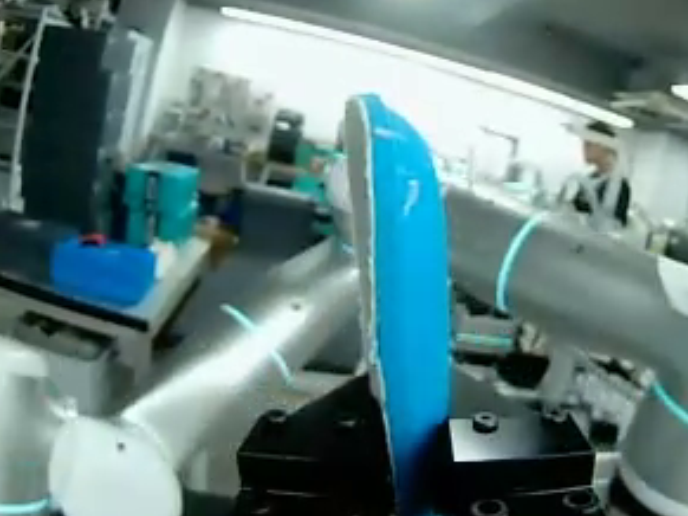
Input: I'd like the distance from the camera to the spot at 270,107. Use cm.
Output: I'd estimate 480.4cm.
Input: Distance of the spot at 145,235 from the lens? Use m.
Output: Approximately 2.023m.
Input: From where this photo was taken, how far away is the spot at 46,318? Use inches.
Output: Estimated at 67.7in.
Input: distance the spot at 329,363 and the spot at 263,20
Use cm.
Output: Around 436.0cm, point to point.
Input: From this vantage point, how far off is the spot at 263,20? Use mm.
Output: Looks like 4718mm.
